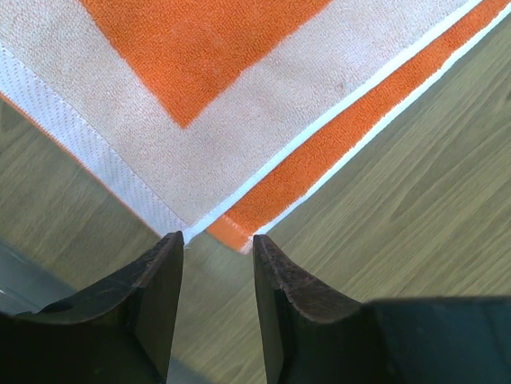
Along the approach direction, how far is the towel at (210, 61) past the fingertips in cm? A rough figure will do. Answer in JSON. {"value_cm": 9}
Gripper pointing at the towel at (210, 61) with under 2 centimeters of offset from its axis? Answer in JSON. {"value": false}
